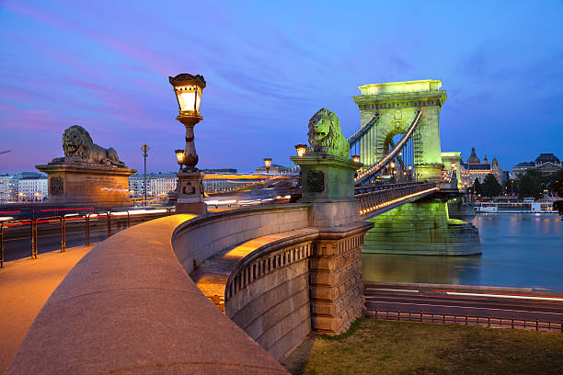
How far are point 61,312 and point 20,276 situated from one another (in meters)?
5.05

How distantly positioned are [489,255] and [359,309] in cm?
3176

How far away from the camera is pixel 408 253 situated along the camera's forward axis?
4378 cm

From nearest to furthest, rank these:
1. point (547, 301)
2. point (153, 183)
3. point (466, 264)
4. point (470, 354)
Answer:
point (470, 354)
point (547, 301)
point (466, 264)
point (153, 183)

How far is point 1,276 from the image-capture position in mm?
6207

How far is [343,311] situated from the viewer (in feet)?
47.1

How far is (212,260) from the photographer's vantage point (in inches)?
296

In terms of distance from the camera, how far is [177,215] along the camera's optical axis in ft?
25.5

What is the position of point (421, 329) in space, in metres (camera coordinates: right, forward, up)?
(5.77, 19.03, -5.85)

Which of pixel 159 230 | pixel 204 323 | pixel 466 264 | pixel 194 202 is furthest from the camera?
pixel 466 264

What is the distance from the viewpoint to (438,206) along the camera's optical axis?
46875mm

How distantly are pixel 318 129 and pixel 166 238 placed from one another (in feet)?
33.5

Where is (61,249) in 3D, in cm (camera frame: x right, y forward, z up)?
(-417, 875, -118)

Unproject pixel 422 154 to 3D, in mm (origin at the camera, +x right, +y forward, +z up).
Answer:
(16674, 54594, 3856)

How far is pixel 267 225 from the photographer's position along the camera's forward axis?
37.2 ft

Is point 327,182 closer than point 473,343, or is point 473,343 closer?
point 327,182

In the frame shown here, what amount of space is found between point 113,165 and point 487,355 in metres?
14.8

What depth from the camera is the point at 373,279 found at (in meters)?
32.1

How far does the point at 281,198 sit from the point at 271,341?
488 inches

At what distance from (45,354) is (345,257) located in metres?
13.6

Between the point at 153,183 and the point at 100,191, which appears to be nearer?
the point at 100,191

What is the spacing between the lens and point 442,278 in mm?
33125

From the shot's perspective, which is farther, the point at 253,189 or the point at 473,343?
the point at 253,189
